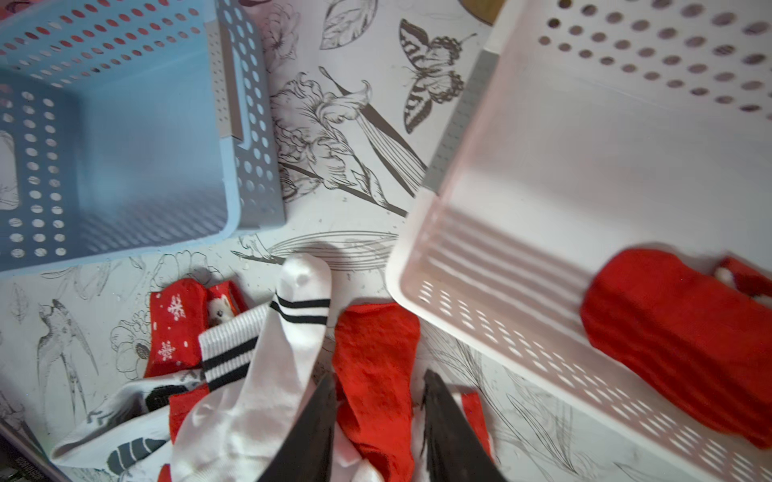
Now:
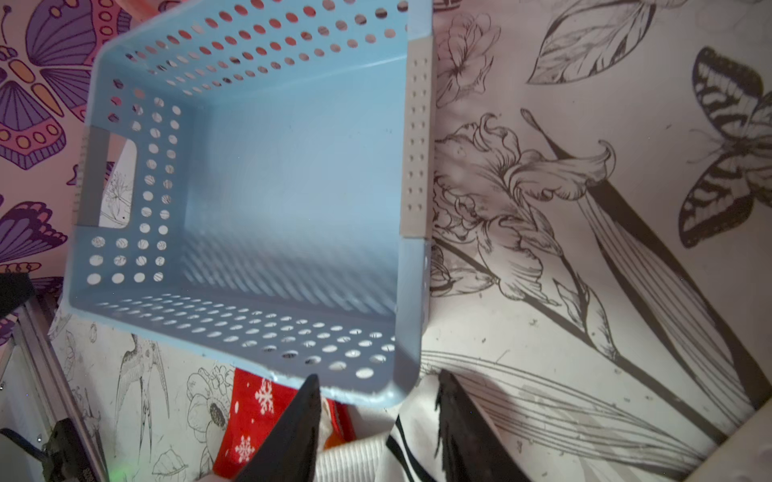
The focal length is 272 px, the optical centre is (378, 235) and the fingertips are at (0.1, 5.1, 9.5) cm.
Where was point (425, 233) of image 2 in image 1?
[232, 133]
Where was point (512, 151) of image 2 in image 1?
[318, 95]
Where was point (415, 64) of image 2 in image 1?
[210, 37]
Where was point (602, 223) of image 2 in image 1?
[370, 129]
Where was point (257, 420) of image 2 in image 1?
[173, 326]
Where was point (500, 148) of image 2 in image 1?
[311, 94]
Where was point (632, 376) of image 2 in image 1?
[395, 213]
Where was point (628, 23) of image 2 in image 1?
[366, 6]
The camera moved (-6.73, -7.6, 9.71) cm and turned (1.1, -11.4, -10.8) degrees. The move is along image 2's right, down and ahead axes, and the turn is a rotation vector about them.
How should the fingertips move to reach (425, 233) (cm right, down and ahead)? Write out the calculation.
Match in image 1: (232, 133)
Lens distortion: small
With the camera's turn undone = (232, 133) rotated by (-1.1, 11.4, 10.8) degrees = (315, 127)
Shift in x = 315 - 425 = -110 px
Pixels from centre = 315 - 378 = -63 px
Depth = (focal length * move right - pixels from centre * move ahead) / shift = (272 * (-6.73) - (-63) * 9.71) / (-110) = (-1830.56 - (-611.73)) / (-110) = -1218.83 / (-110) = 11.1 cm
Right of the camera = (x - centre x) * depth / focal length = (425 - 378) * 11.1 / 272 = 1.9 cm
Down from the camera = (y - centre y) * depth / focal length = (233 - 235) * 11.1 / 272 = -0.1 cm
From the fingertips = (right, down, depth) - fingertips = (1.9, -0.1, 11.1) - (0.1, 5.1, 9.5) = (1.8, -5.2, 1.6) cm
Would closing now pinch that exact spot? no
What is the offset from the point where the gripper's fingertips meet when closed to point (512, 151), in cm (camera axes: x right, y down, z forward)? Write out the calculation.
Match in image 1: (318, 95)
Lens distortion: small
With the camera's turn undone = (318, 95) rotated by (-1.1, 11.4, 10.8) degrees = (399, 100)
Shift in x = 399 - 512 = -113 px
Pixels from centre = 399 - 378 = 21 px
Depth = (focal length * move right - pixels from centre * move ahead) / shift = (272 * (-6.73) - 21 * 9.71) / (-113) = (-1830.56 - 203.91) / (-113) = -2034.47 / (-113) = 18.0 cm
Right of the camera ~ 8.9 cm
Down from the camera ~ -5.2 cm
From the fingertips = (right, down, depth) - fingertips = (8.9, -5.2, 18.0) - (0.1, 5.1, 9.5) = (8.8, -10.3, 8.5) cm
Would closing now pinch that exact spot? no
